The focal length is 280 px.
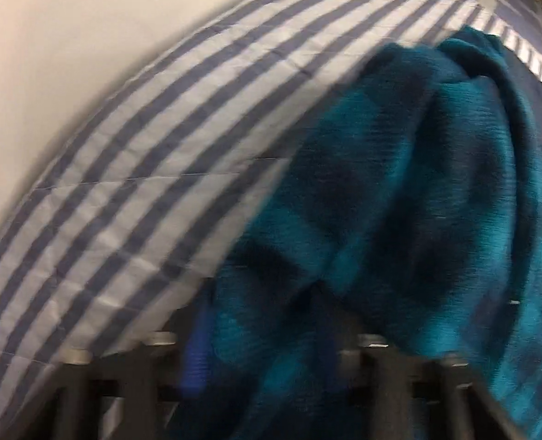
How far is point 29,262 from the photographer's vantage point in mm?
132

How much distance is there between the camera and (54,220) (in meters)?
0.138

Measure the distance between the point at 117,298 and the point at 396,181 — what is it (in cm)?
14.4

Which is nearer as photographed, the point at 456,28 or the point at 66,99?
the point at 66,99

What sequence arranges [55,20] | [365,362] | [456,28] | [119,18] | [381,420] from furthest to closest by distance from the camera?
1. [456,28]
2. [119,18]
3. [55,20]
4. [365,362]
5. [381,420]

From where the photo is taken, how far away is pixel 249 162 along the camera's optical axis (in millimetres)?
148

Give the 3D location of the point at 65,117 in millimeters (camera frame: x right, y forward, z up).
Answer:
(-138, 145, 68)

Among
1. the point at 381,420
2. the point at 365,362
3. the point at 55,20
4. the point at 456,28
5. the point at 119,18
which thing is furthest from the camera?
the point at 456,28

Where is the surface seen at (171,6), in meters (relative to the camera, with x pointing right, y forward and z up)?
(-0.065, 0.142, 0.144)

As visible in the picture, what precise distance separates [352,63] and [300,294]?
0.502 ft

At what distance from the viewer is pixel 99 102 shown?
16.0 cm

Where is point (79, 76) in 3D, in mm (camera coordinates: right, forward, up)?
(-119, 132, 90)

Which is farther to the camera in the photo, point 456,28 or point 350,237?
point 456,28

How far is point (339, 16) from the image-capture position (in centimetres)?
17.8

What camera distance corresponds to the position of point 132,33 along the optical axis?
0.455 feet

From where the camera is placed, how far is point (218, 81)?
0.157 metres

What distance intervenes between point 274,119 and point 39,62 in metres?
0.145

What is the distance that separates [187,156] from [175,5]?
0.112 m

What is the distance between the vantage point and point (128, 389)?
0.166ft

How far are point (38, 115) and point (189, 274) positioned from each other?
0.140 metres

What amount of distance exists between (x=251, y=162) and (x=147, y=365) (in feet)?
0.369

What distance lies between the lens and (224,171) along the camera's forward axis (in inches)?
5.76

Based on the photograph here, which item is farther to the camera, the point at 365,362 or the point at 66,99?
the point at 66,99
